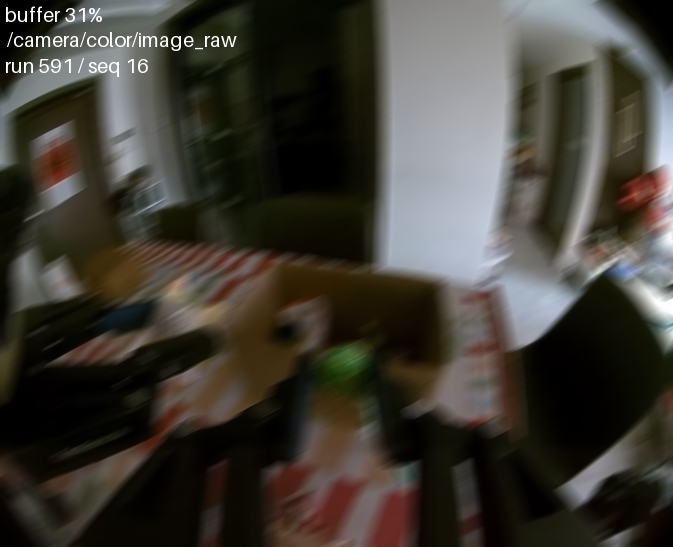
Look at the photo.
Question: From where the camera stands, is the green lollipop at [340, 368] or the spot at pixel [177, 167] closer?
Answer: The green lollipop at [340, 368]

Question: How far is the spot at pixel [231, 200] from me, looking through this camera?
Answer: Approx. 171.6 cm

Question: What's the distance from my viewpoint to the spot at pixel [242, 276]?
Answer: Approx. 60.7 cm

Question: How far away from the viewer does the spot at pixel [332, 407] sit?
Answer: Approx. 28.2 cm

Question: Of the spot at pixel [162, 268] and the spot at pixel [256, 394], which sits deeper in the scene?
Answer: The spot at pixel [162, 268]

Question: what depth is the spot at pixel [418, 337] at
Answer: Approx. 37.2 cm

